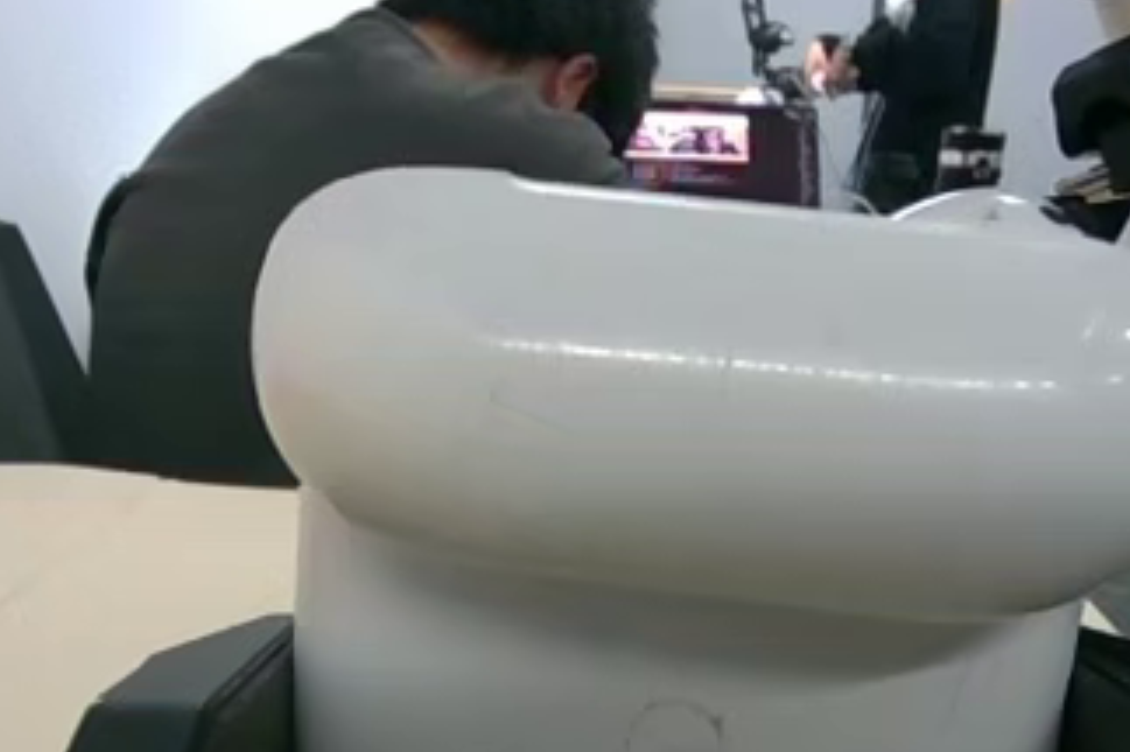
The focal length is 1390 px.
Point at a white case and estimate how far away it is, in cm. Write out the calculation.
Location: (680, 606)
Opposite edges: (299, 544), (1076, 615)
Size in the image = √((1076 − 299)² + (615 − 544)²) = 780 px
Actual size ≈ 4.9 cm
Distance = focal length × actual size / size in the image = 1390 × 4.9 / 780 = 8.7 cm
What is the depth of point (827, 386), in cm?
7.4
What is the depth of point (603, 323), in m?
0.07
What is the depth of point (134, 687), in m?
0.08
